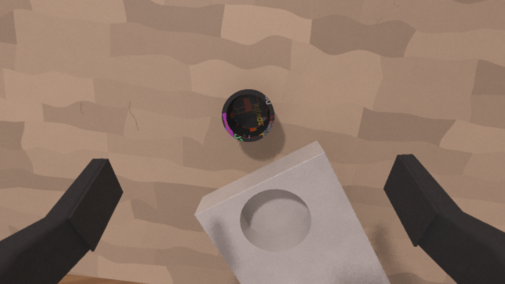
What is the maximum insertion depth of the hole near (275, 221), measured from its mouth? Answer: 1.7 cm.
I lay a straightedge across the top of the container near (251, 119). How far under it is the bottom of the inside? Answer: 1.9 cm.
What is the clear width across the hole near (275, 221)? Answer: 4.6 cm.
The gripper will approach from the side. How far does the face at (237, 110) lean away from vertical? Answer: 90 degrees.
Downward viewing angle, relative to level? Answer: 74 degrees.
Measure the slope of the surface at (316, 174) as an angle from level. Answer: 0 degrees.
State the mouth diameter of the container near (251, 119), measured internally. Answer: 2.6 cm.
